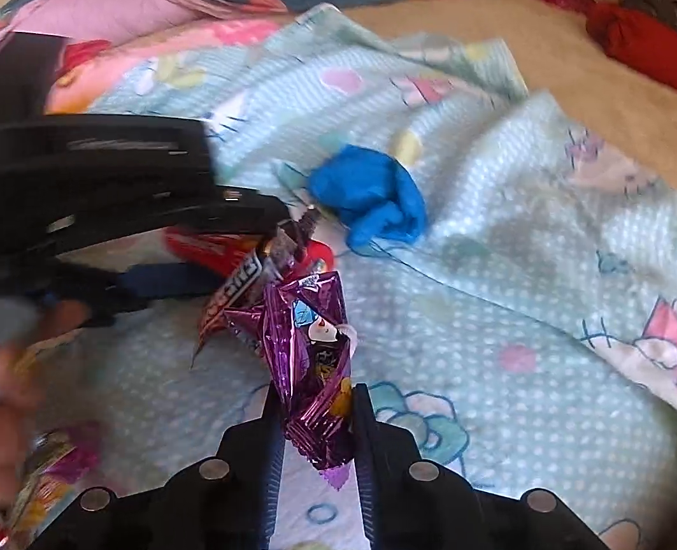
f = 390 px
dist the light blue blanket @ (x=544, y=327) to the purple wrapper @ (x=312, y=365)?
=> 109 millimeters
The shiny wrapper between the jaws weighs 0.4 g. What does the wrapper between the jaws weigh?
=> 0.4 g
What's the camera depth reading for the spot at pixel (x=572, y=167)?
=> 217 millimeters
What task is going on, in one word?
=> Grasping
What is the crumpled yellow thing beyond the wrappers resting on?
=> The crumpled thing is blue, not yellow, and it rests on the patterned fabric.
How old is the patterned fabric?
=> I can't tell its age from the photo.
does the spot at pixel (x=324, y=364) sit closer to the lens than the spot at pixel (x=470, y=86) does
=> Yes
Check if the purple wrapper @ (x=312, y=365) is closer to camera than the light blue blanket @ (x=544, y=327).
=> Yes
